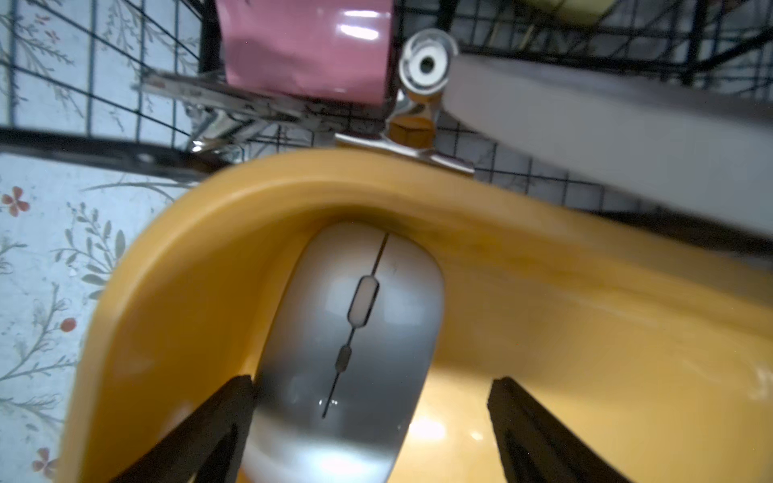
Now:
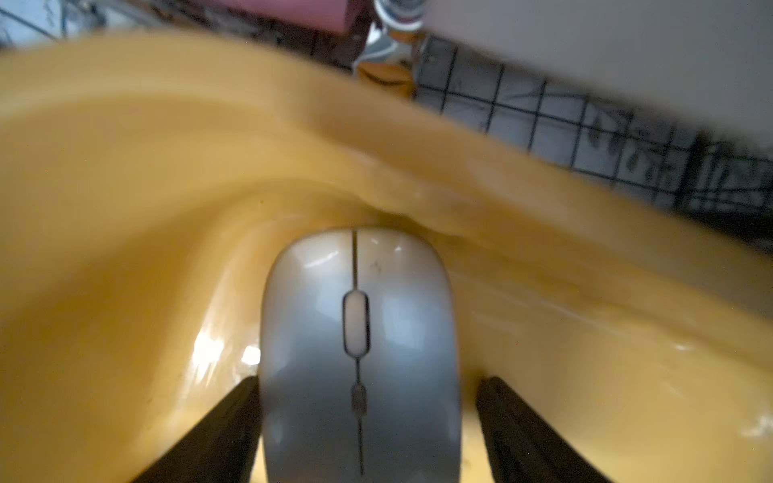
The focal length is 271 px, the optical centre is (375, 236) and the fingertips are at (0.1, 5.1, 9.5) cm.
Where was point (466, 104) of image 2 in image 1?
[475, 137]
